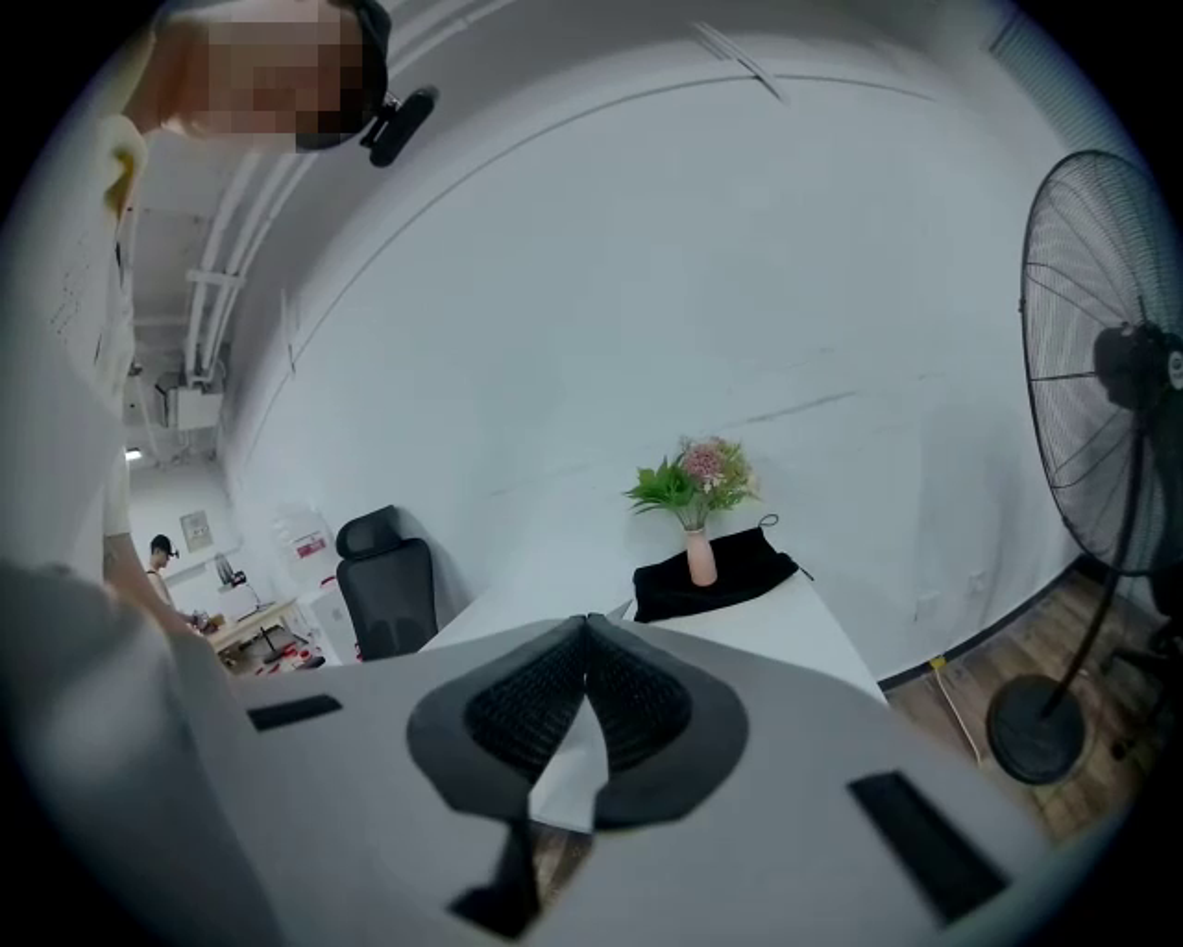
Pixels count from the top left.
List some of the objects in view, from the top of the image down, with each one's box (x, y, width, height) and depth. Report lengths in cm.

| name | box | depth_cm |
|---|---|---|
| flower bouquet | [625, 437, 133, 149] | 45.8 |
| black office chair | [336, 507, 102, 153] | 89.0 |
| black cloth bag | [634, 527, 165, 96] | 54.5 |
| pink vase | [686, 529, 31, 57] | 55.0 |

